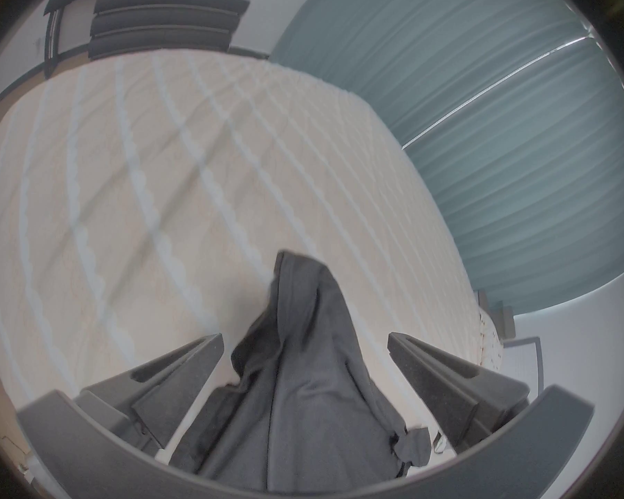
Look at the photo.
Relative to the camera, the spot at pixel (290, 389) sits at a depth of 0.15 metres.
From the look of it, the spot at pixel (357, 350) is 0.20 metres from the camera.
Along the camera's viewing axis, the spot at pixel (363, 312) is 0.26 metres out.
